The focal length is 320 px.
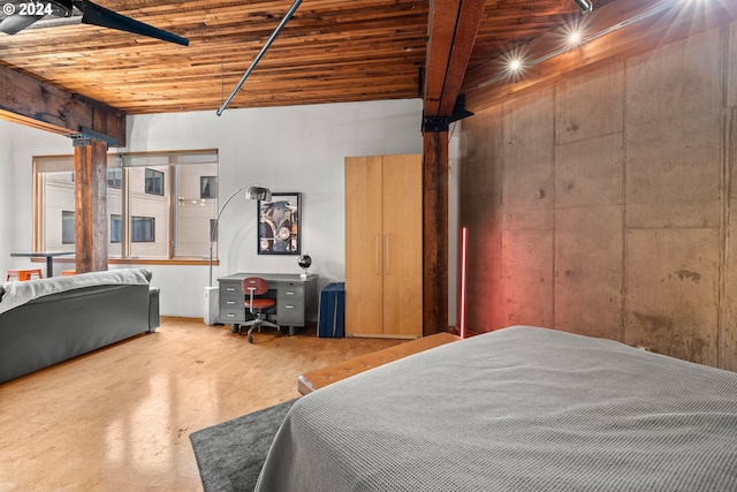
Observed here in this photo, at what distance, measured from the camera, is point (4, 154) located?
214 inches

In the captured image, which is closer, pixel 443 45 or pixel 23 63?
pixel 443 45

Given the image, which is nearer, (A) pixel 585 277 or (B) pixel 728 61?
(B) pixel 728 61

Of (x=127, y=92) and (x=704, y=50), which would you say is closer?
(x=704, y=50)

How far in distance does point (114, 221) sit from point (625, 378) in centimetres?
682

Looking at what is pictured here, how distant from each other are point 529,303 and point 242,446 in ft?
10.1

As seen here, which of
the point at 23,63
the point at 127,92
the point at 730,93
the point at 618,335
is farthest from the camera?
the point at 127,92

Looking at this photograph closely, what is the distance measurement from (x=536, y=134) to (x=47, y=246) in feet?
25.6

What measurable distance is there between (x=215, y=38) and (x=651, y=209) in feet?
14.2

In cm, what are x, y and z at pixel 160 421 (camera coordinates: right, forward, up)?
(-148, 230, -125)

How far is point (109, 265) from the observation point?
537cm

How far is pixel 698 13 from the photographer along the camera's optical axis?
229 centimetres

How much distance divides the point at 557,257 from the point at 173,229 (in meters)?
5.51

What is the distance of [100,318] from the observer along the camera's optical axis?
3670 mm

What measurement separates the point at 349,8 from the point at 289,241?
10.2 ft

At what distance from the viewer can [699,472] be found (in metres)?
0.67

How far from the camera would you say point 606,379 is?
116 cm

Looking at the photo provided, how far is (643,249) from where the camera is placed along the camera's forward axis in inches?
108

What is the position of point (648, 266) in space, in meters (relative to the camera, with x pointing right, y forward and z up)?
(2.35, 2.71, -0.17)

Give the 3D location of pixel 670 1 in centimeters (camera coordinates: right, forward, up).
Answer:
(220, 234, 177)

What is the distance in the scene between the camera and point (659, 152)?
2627 mm

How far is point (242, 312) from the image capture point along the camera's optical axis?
14.4 ft

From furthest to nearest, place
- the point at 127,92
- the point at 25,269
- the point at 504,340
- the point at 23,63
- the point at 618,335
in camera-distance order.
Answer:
the point at 25,269
the point at 127,92
the point at 23,63
the point at 618,335
the point at 504,340
